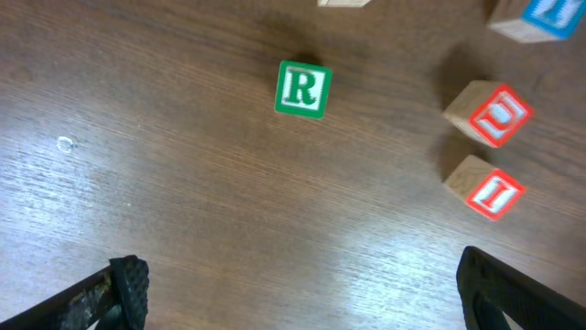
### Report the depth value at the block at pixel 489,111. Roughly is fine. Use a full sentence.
The camera sees the block at pixel 489,111 at a depth of 0.18 metres.

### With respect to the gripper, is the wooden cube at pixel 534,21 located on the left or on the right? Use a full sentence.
Relative to the end effector, the wooden cube at pixel 534,21 falls on the right.

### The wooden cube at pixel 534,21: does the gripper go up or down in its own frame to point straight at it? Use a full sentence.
For pointing at the wooden cube at pixel 534,21, the required vertical shift in the gripper's own frame is up.

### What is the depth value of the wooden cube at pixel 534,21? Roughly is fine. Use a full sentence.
The distance between the camera and the wooden cube at pixel 534,21 comes out to 0.16 metres.

